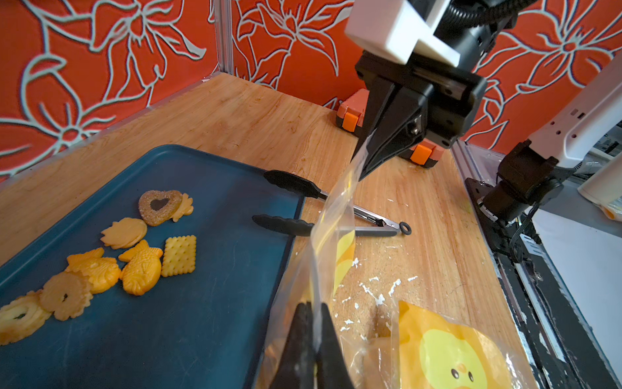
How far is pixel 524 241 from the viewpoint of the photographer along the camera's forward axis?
0.424m

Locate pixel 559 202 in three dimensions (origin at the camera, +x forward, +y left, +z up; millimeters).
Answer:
(551, -634, -18)

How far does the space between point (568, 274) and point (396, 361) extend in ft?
1.362

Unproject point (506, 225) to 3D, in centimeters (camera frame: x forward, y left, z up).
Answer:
(43.4, -38.8, -5.6)

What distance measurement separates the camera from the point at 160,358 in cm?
21.1

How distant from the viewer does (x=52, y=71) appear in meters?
0.338

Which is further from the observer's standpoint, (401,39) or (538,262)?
(538,262)

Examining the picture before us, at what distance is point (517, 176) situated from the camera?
0.400 meters

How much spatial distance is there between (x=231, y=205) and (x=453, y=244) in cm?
37.8

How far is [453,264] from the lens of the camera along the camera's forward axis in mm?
356

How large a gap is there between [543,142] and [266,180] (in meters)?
0.475

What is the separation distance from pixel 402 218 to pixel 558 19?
576 millimetres

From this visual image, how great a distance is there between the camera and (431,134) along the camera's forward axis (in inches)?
8.31

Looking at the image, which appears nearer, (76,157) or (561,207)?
(76,157)

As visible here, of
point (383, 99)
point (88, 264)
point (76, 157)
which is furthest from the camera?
point (76, 157)

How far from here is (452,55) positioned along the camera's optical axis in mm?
170

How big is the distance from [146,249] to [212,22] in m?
0.645

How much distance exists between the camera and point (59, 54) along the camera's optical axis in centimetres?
33.9

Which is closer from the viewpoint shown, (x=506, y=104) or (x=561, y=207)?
(x=561, y=207)

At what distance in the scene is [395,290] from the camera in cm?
30.7

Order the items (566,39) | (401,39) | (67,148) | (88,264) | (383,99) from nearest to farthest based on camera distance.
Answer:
(401,39) < (383,99) < (88,264) < (67,148) < (566,39)

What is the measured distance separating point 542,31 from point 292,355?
804 millimetres

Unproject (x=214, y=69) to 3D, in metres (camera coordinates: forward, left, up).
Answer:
(0.700, 0.305, 0.373)
